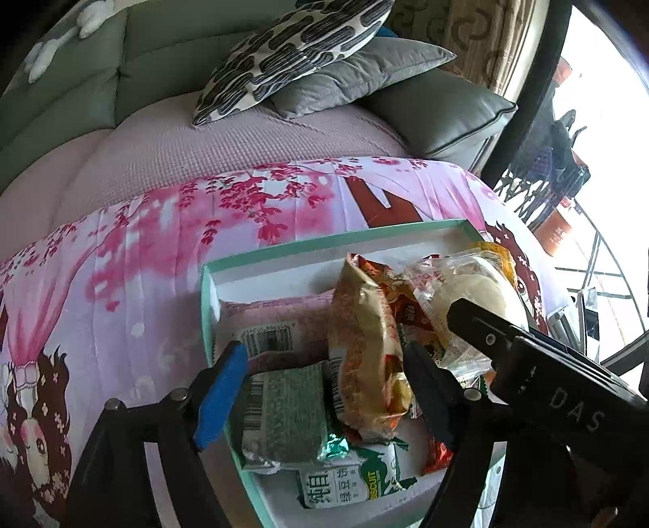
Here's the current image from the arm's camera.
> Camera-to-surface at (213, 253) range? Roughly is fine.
9 inches, roughly.
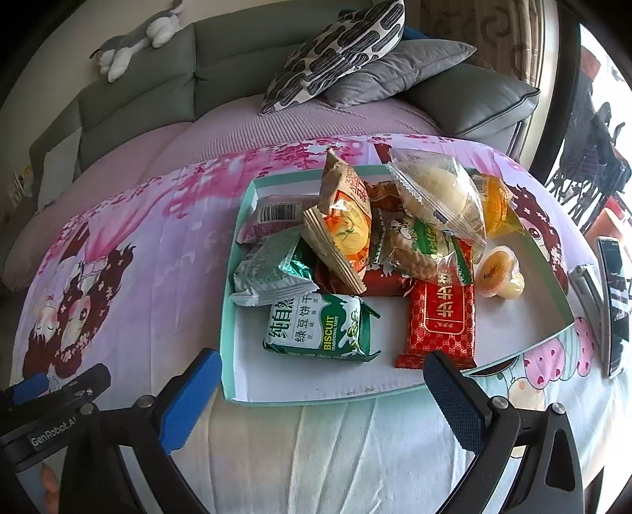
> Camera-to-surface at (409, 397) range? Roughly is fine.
6 inches, roughly.
